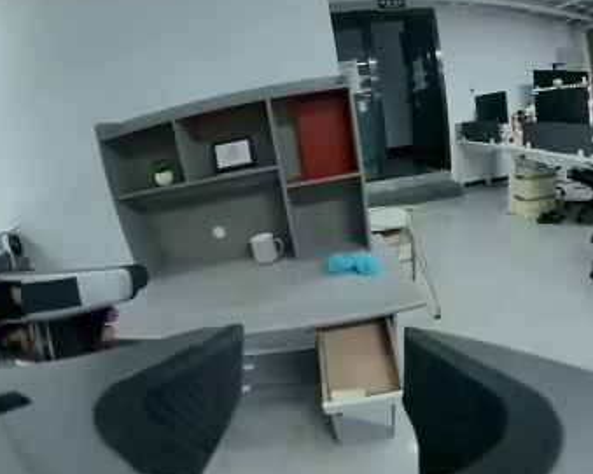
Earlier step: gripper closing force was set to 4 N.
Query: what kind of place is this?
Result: an office-like room
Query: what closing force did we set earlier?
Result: 4 N
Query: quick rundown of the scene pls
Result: A grey desk with a shelf hutch stands against a pale wall, holding a small potted plant, a framed picture, a mug and a bright blue item. One drawer under the desk is pulled out. Behind it to the right are a dark-framed doorway and workstations with monitors.
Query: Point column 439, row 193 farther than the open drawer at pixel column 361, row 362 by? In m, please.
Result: roughly 2.67 m
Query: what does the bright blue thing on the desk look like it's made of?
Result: It looks like soft, crumpled fabric.
